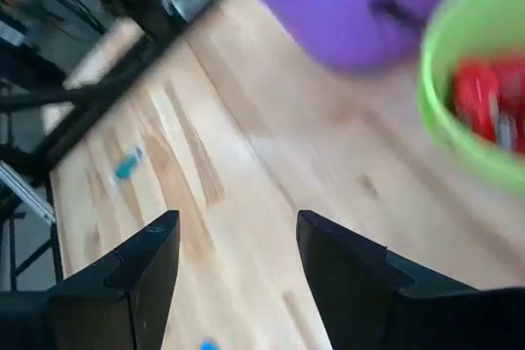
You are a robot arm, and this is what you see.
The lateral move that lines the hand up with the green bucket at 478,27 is 6.4 in to the right.
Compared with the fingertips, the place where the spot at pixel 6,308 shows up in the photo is lower.
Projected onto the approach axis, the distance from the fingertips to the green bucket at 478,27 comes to 5.2 in.
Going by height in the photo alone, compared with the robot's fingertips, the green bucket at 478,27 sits higher.
